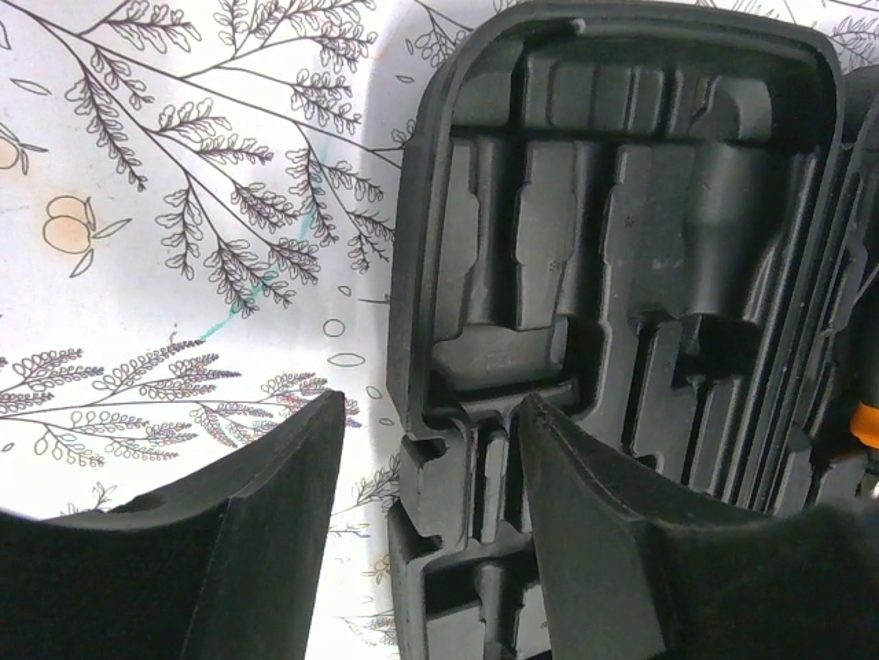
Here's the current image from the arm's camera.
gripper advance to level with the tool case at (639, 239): 2 in.
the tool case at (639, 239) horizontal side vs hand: Right.
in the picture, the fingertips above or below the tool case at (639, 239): Below.
